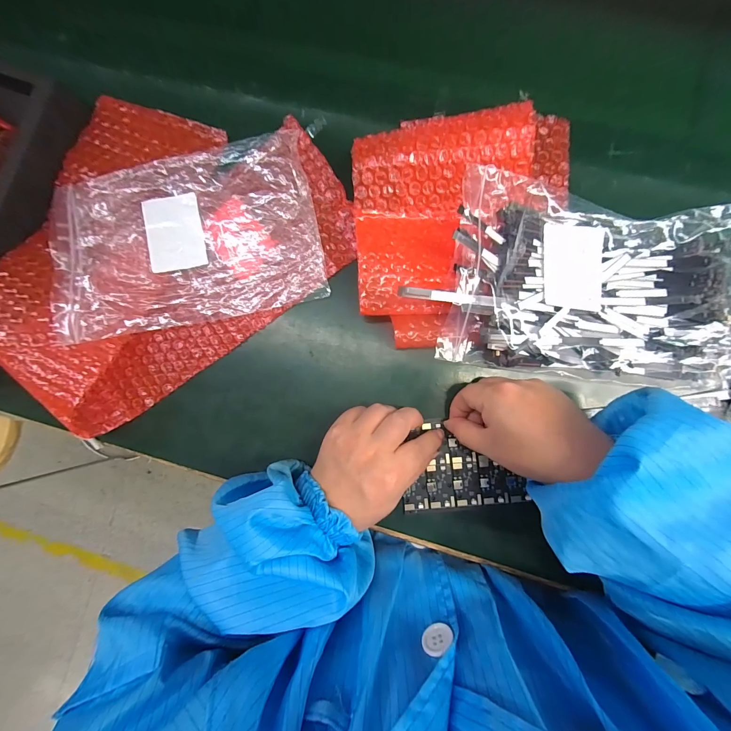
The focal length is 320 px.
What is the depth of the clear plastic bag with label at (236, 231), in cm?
28.7
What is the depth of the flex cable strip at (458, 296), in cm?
23.5
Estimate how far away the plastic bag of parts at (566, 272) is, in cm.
24.7
